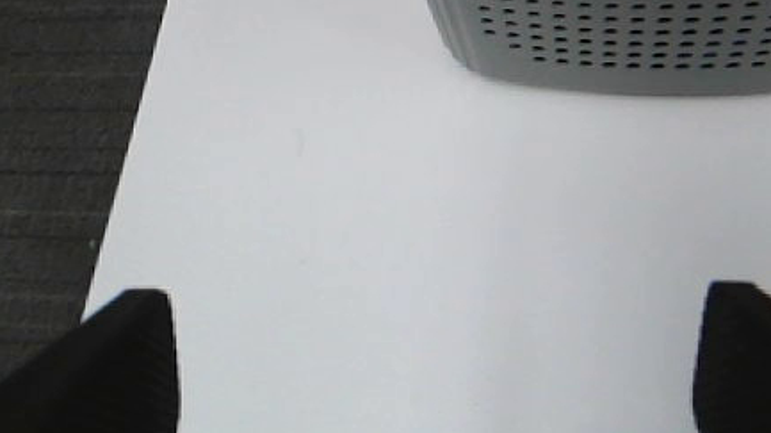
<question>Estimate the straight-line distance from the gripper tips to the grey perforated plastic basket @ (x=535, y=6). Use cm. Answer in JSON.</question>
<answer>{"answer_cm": 23.8}</answer>
